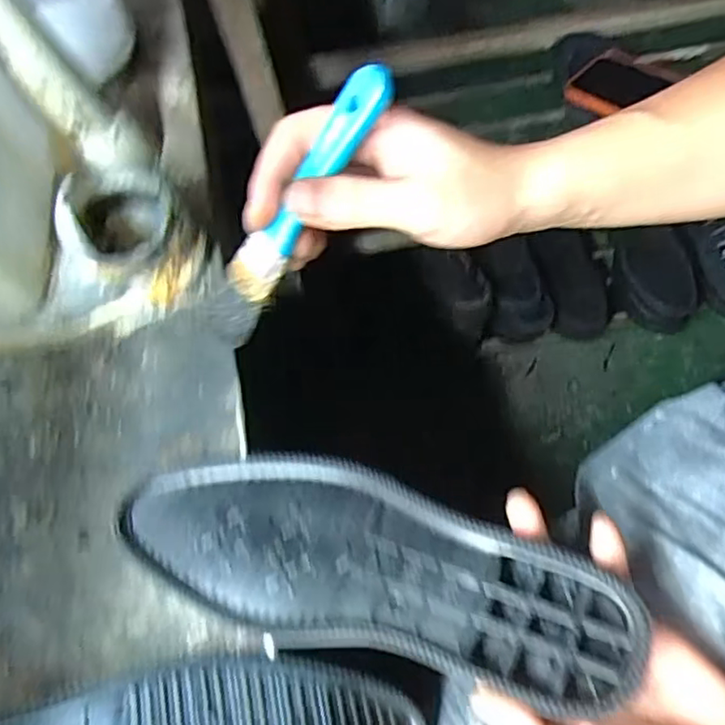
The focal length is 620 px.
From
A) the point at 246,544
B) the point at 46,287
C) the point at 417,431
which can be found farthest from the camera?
the point at 417,431

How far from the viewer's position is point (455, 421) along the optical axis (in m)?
1.104

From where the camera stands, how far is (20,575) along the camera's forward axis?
14.13 inches

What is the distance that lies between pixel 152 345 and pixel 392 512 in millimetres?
190

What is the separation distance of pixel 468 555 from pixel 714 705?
0.134m

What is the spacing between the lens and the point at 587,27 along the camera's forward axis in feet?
2.740

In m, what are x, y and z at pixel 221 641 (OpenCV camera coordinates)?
(-0.073, 0.146, 0.327)

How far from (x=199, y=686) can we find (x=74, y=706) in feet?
0.182

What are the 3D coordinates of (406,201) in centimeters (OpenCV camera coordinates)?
(2.2, -7.7, 29.7)

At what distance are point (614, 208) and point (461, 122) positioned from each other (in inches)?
20.78

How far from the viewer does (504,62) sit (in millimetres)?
833

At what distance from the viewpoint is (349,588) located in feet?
1.043

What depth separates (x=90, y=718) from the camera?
0.297m

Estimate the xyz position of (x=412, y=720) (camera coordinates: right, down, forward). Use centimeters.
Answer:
(2.6, 18.4, 31.2)

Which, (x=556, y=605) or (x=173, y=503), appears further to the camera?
(x=173, y=503)

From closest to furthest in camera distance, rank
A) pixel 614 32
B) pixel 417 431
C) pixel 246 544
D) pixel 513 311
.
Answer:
pixel 246 544 < pixel 614 32 < pixel 513 311 < pixel 417 431

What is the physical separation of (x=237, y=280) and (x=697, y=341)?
1.023 metres

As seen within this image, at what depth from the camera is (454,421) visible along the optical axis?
1105 mm

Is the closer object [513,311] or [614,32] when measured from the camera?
[614,32]

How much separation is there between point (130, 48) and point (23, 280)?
0.235 meters

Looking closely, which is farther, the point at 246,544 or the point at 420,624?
the point at 246,544

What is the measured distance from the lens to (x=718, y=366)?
1.101 m

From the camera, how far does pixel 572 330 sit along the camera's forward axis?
990 millimetres
